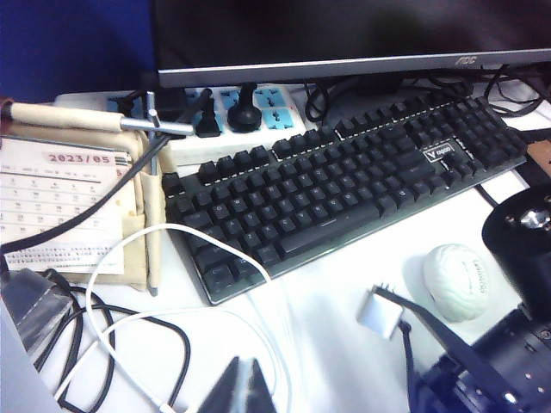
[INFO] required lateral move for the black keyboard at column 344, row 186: Right.
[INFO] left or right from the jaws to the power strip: Left.
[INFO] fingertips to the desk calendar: 25.7 centimetres.
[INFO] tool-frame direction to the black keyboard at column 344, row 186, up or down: Down.
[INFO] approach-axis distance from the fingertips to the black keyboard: 30.5 centimetres.
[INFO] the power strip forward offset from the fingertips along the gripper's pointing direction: 33.3 centimetres.
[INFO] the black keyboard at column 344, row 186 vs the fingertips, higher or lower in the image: Higher.
